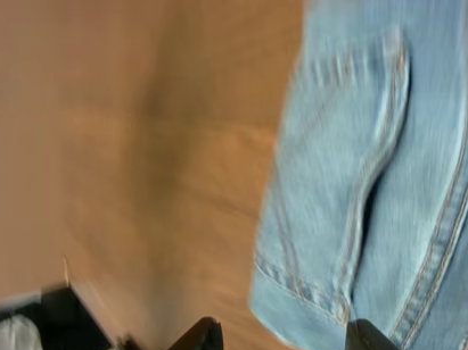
> Need depth of the back pocket at (x=347, y=98) from the camera. No need to be exact.
0.25 m
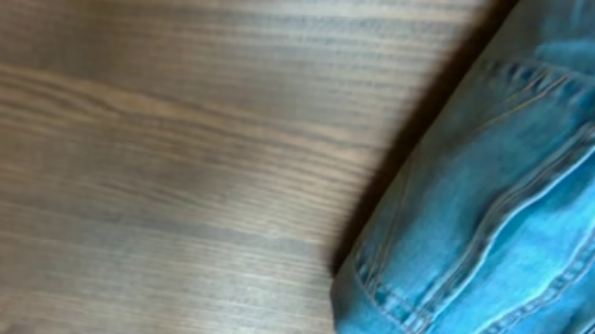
> Need depth of the pocket at (x=532, y=114) from the camera. No need to be exact.
0.23 m
